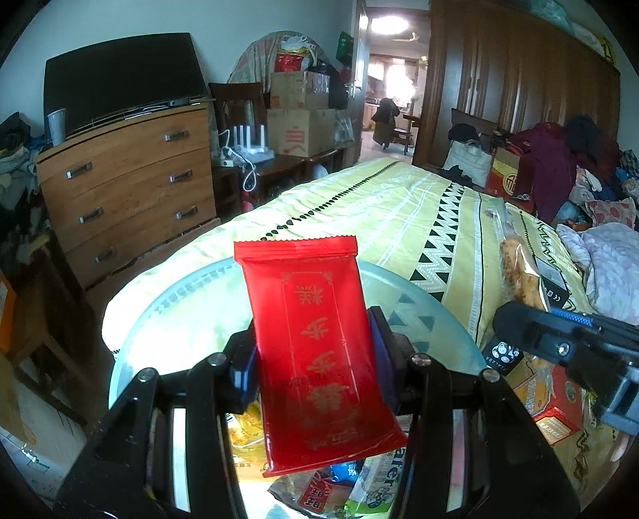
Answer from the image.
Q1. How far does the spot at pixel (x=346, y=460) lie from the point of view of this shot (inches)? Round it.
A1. 3in

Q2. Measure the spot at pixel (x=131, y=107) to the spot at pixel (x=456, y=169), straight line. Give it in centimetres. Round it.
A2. 194cm

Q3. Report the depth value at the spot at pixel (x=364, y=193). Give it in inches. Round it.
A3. 31in

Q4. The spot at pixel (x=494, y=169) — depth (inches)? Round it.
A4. 52in

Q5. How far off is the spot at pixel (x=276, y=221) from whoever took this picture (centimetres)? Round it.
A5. 58cm

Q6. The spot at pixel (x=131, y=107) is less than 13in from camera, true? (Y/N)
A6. N

